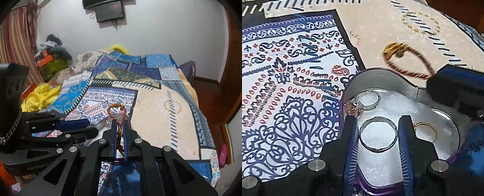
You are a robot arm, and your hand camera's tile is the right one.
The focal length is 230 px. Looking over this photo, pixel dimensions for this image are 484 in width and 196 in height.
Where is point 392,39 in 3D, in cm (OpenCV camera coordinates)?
(3.3, -6.7, 25.1)

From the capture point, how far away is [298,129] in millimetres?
176

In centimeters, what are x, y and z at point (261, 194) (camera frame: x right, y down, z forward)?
(-3.7, 3.6, 7.0)

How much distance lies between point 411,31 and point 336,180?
22.6 centimetres

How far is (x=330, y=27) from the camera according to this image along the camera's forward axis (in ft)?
0.806

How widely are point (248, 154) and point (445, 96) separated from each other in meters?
0.147

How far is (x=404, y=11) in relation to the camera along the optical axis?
29.3 cm

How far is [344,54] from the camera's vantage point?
22.7cm

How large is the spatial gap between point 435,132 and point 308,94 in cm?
11.2

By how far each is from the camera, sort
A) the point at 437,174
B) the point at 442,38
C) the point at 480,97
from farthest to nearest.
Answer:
the point at 442,38 > the point at 480,97 > the point at 437,174

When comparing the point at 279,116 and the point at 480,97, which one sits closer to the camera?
the point at 480,97

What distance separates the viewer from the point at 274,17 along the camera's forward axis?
225 mm

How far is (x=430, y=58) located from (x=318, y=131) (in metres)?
0.146

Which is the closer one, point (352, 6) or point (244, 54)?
point (244, 54)

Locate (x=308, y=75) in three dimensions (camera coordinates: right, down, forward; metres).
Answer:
(-0.052, -0.020, 0.210)

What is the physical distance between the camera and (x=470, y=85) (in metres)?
0.114

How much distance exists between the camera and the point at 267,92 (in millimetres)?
189

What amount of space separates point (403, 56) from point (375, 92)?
75mm

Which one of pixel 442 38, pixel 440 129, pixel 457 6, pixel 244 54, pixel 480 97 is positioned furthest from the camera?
pixel 457 6

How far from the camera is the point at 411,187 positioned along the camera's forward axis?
0.077m

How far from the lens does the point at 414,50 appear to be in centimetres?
24.5

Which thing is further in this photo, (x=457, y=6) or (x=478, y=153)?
(x=457, y=6)

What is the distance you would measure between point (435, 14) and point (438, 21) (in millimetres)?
22
